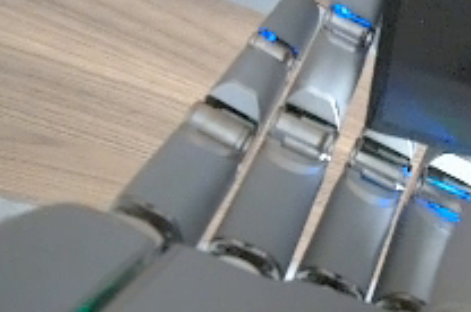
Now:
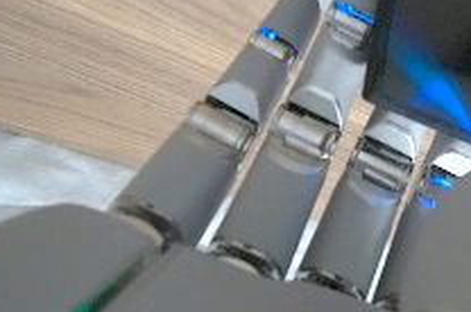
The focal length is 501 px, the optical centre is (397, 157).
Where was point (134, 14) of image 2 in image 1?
[100, 50]
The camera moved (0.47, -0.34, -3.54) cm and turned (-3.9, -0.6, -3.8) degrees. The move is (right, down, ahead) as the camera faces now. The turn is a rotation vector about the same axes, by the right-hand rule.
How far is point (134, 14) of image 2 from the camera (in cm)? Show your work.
Match in image 1: (100, 50)
Lens distortion: small, but non-square pixels can throw off triangulation
Estimated depth ≈ 33.6 cm
